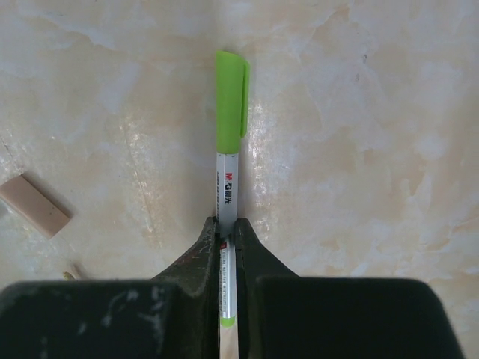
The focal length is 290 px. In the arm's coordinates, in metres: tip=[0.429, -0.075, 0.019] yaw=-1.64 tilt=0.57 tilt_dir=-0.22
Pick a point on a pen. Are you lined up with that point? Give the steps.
Pen: pixel (227, 183)
Where the gripper would land: (231, 219)
Offset right in the picture: about -0.003 m
Offset up in the picture: about 0.022 m
Picture right, in the arm's axes = (cos(yaw), sin(yaw)) = (cos(-1.64), sin(-1.64)) = (-0.069, -0.998)
Picture up, in the arm's axes = (-sin(yaw), cos(yaw)) = (0.998, -0.069)
Move = offset right * picture right + offset up * picture up = -0.003 * (-0.069, -0.998) + 0.022 * (0.998, -0.069) = (0.022, 0.001) m
Target = tip + move = (0.429, -0.075) + (0.022, 0.001) = (0.451, -0.074) m
Length of the move = sqrt(0.022^2 + 0.001^2) = 0.022 m
Lined up (within 0.02 m)? 0.022 >= 0.02, so no
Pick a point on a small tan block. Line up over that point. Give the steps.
Small tan block: pixel (34, 204)
Where the gripper would land: (231, 219)
Offset right in the picture: about -0.093 m
Offset up in the picture: about 0.011 m
Picture right, in the arm's axes = (cos(yaw), sin(yaw)) = (cos(-1.64), sin(-1.64)) = (-0.069, -0.998)
Picture up, in the arm's axes = (-sin(yaw), cos(yaw)) = (0.998, -0.069)
Move = offset right * picture right + offset up * picture up = -0.093 * (-0.069, -0.998) + 0.011 * (0.998, -0.069) = (0.017, 0.092) m
Target = tip + move = (0.429, -0.075) + (0.017, 0.092) = (0.446, 0.017) m
Length of the move = sqrt(0.017^2 + 0.092^2) = 0.094 m
Lined up already (within 0.02 m)? 0.094 >= 0.02, so no
